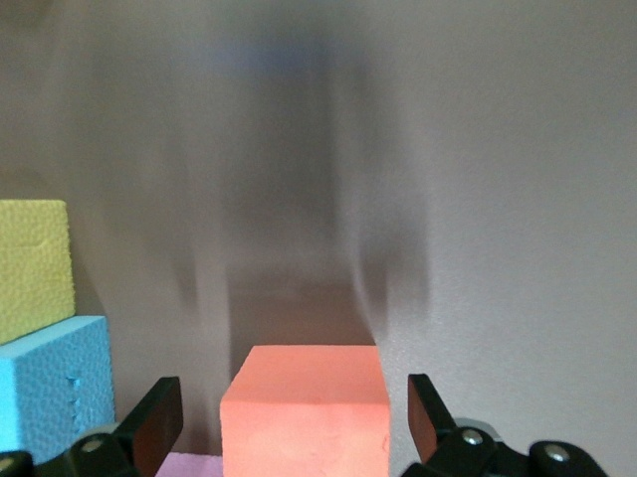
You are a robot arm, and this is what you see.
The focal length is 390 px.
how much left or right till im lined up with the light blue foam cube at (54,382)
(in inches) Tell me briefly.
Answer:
I'd say 4.1 inches to the left.
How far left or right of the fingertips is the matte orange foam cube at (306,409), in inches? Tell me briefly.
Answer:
Maybe 0.2 inches to the right.
